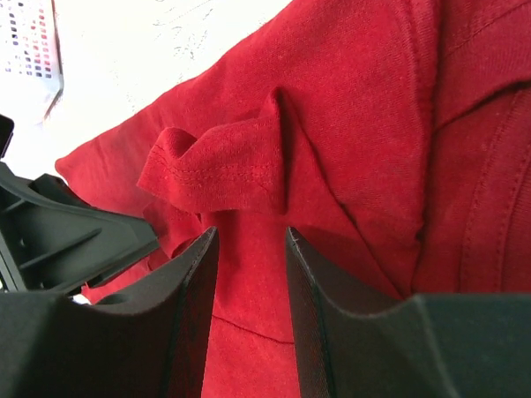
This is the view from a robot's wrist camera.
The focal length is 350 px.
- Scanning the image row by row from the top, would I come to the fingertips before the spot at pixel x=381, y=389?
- Yes
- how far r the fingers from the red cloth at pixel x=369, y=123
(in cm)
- About 6.5 centimetres
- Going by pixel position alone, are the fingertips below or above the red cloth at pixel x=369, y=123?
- Below
